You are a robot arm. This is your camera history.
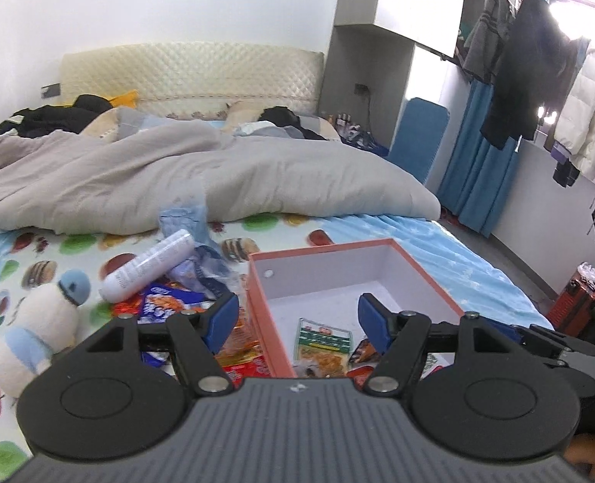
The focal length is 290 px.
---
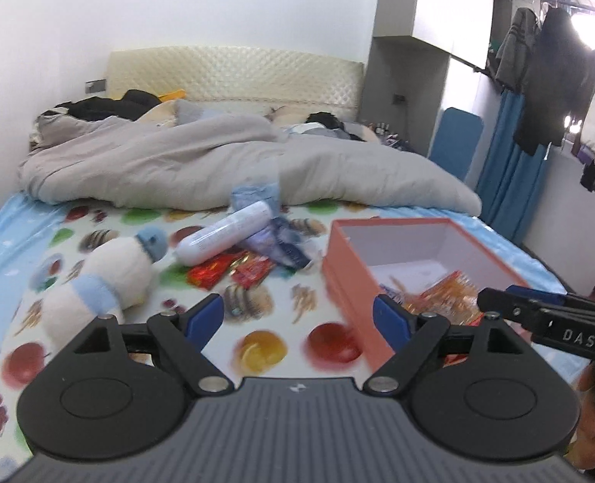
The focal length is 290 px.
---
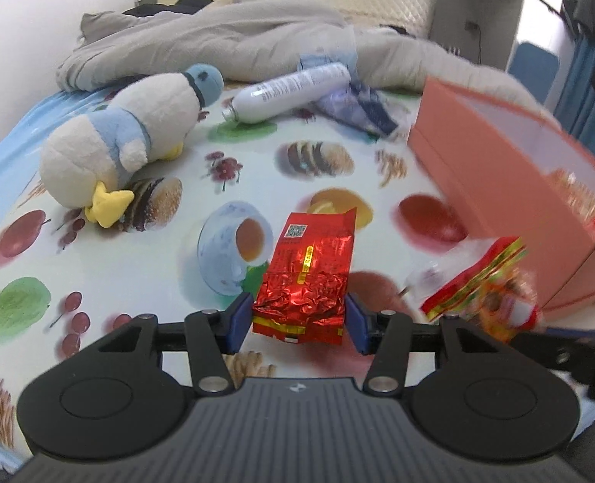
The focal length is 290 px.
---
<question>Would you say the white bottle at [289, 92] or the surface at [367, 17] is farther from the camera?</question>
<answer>surface at [367, 17]</answer>
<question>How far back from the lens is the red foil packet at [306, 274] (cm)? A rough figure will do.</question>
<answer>17</answer>
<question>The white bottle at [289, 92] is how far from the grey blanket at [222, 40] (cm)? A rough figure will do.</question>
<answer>27</answer>
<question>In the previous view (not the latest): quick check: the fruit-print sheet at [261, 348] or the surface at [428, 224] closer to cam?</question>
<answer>fruit-print sheet at [261, 348]</answer>
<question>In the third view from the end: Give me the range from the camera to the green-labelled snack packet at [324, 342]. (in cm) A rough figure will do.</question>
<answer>47</answer>
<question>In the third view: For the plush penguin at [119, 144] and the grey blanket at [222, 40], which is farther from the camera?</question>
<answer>grey blanket</answer>
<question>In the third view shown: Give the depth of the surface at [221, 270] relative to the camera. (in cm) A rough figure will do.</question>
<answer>23</answer>
